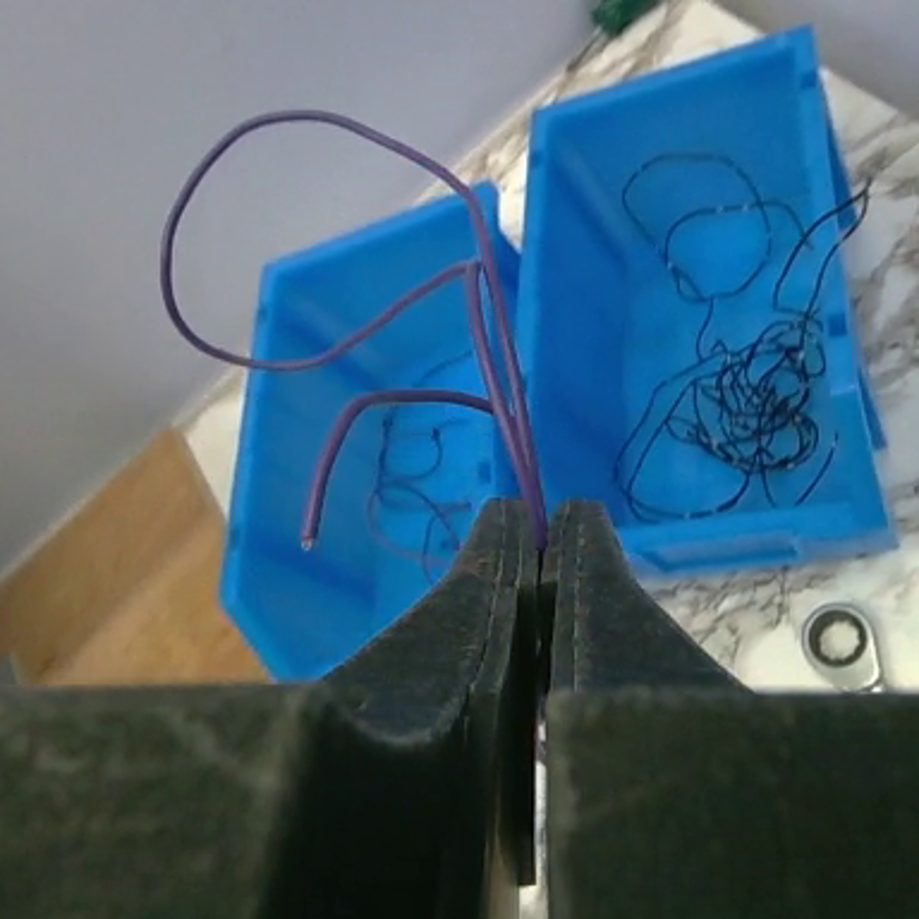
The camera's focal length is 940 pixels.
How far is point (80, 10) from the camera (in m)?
0.510
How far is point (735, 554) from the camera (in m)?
0.430
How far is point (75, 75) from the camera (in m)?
0.528
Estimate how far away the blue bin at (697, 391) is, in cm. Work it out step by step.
Actual size: about 24.8 cm
Edges: (661, 74), (721, 568)
Size in the image = sqrt((721 - 661)^2 + (568 - 74)^2) = 498 px
Depth = focal length * actual size / size in the image = 940 * 24.8 / 498 = 46.8 cm
